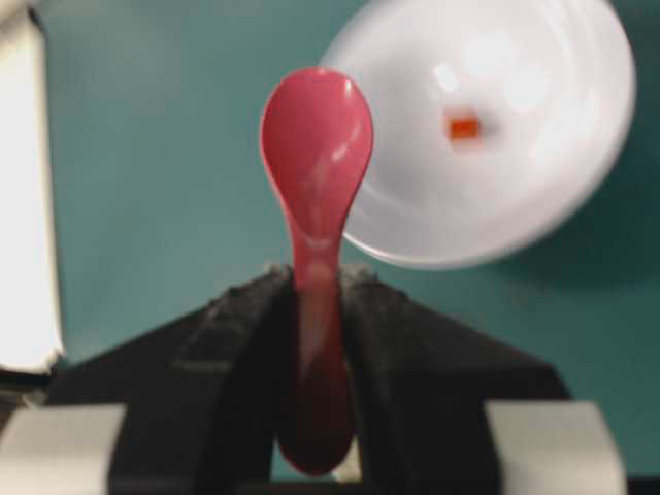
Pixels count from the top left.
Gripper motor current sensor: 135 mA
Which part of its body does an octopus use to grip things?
An octopus grips things with the suckers on its arms.
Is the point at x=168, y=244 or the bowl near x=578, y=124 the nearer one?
bowl near x=578, y=124
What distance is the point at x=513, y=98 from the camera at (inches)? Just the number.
13.9
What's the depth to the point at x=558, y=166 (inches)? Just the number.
12.6
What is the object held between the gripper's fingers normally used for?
It is a spoon, normally used for scooping, stirring or eating food.
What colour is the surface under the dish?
It is a teal green.
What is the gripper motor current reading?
The gripper motor current reads 135 mA.
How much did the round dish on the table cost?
I can't tell its price from the photo.
